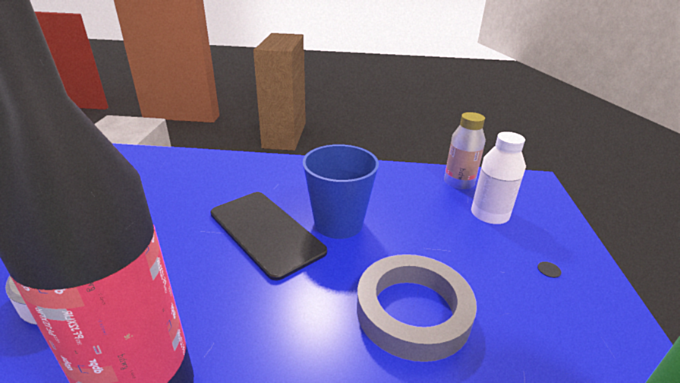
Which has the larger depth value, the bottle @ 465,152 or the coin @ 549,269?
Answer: the bottle
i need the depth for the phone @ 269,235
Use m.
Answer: 0.477 m
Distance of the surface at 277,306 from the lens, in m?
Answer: 0.399 m
